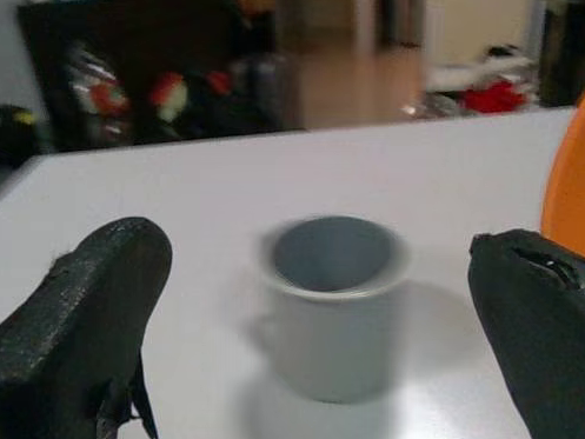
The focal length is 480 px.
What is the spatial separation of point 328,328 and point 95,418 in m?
0.18

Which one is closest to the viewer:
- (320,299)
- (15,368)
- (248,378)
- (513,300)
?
(15,368)

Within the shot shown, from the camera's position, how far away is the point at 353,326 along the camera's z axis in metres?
0.25

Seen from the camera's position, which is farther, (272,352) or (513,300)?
(272,352)

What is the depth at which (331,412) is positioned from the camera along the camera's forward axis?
263 mm

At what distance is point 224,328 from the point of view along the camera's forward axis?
323 millimetres

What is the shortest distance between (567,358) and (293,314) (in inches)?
7.00

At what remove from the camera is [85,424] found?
0.218 feet

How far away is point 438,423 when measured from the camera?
0.833 feet

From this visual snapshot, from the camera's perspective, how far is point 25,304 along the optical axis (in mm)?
68

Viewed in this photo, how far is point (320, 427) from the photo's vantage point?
0.840 ft

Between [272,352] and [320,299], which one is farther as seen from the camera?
[272,352]

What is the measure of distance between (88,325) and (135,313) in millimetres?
17

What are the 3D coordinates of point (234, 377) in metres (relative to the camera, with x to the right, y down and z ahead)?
(-0.034, 0.094, 0.289)

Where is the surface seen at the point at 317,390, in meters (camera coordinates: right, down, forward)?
(0.014, 0.094, 0.269)

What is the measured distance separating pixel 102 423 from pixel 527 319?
0.227ft

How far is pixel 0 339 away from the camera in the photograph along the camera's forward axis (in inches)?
2.40

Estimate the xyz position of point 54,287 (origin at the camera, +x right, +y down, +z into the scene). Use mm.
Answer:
(-34, 10, 69)

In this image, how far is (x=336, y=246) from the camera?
298 millimetres

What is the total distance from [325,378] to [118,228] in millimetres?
202

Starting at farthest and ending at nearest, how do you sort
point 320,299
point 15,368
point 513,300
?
point 320,299 > point 513,300 > point 15,368

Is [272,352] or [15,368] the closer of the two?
[15,368]
